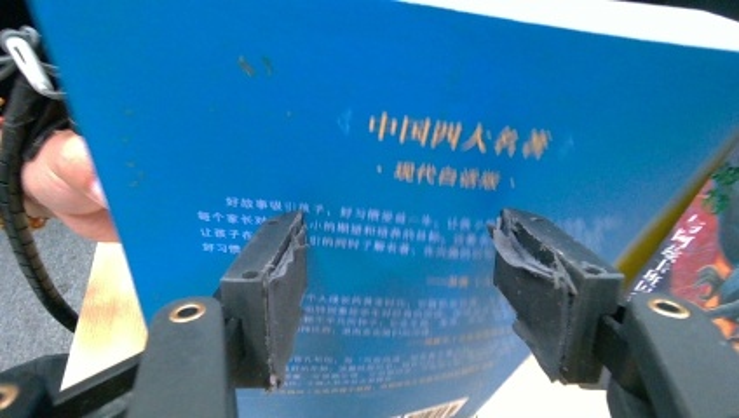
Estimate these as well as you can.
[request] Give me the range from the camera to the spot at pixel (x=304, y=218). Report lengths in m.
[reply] That's 0.117 m.
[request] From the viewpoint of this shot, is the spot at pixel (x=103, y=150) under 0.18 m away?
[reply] Yes.
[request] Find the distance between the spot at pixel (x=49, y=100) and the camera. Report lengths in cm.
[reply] It's roughly 19.3 cm from the lens.
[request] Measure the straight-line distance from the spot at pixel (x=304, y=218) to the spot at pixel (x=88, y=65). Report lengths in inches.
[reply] My estimate is 2.6 in.
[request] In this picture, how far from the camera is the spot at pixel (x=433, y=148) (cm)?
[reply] Looks like 10.8 cm.
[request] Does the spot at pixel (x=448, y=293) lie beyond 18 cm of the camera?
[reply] No.
